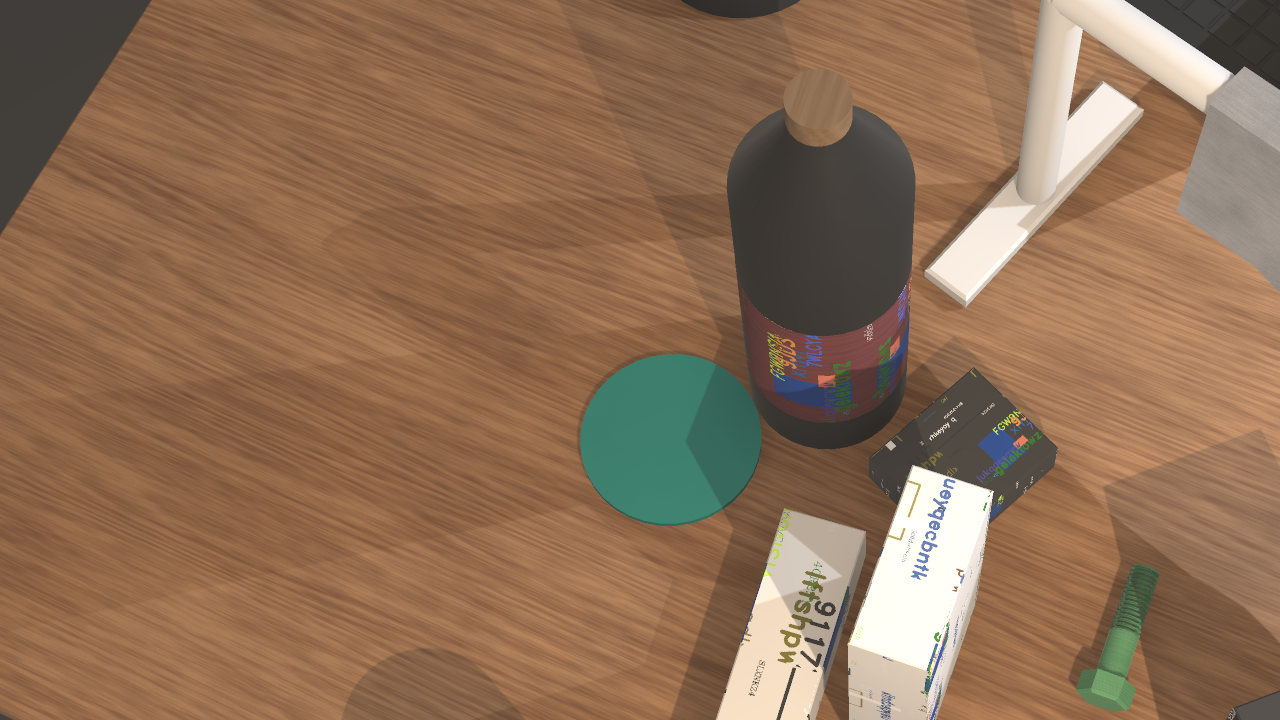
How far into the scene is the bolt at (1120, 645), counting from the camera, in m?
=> Estimated at 1.17 metres.
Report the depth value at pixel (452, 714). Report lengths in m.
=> Maybe 1.21 metres.
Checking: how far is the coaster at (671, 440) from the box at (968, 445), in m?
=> About 0.16 metres apart.
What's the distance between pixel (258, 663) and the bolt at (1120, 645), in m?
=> 0.46 metres
